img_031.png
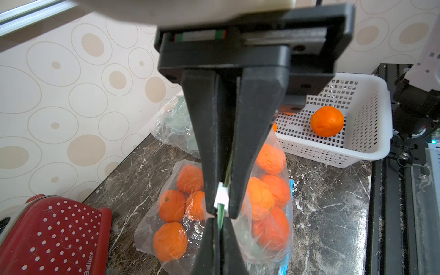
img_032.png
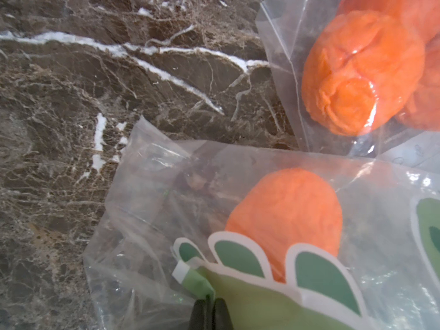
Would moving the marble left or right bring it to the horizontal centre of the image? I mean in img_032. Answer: right
